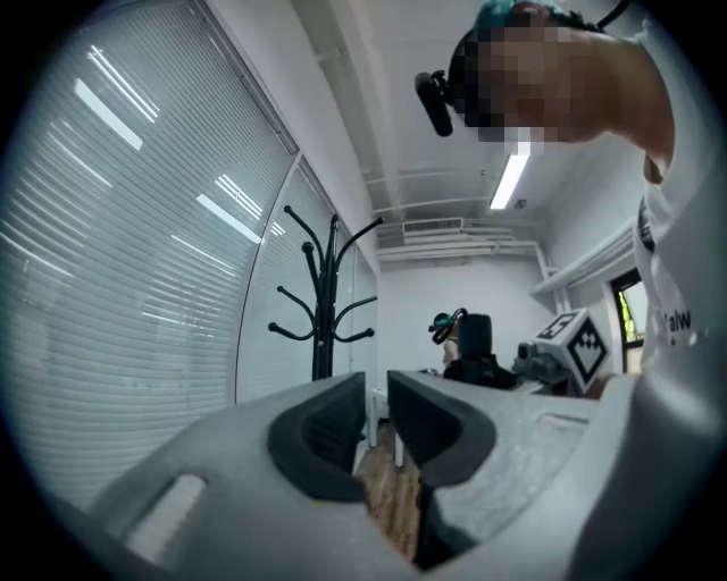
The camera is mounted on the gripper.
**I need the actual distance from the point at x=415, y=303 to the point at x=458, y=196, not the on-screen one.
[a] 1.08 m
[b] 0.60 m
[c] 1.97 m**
[c]

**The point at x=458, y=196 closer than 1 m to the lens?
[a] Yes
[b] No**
[b]

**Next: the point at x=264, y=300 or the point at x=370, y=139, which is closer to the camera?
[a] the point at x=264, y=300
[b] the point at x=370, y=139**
[a]

